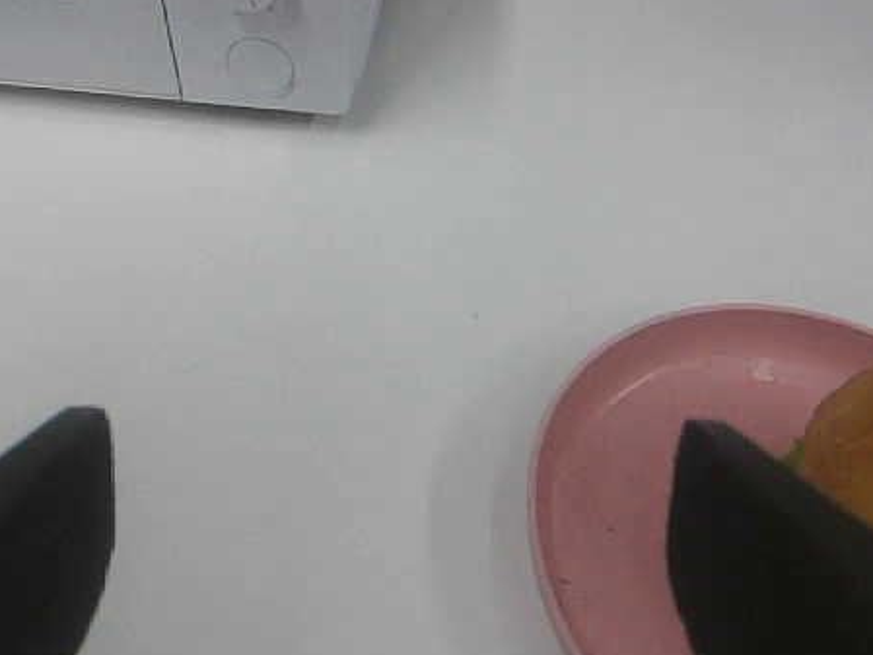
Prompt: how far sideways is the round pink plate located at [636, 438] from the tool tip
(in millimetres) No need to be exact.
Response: right 96

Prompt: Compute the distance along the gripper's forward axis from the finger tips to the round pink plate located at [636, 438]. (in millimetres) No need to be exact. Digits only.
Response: 243

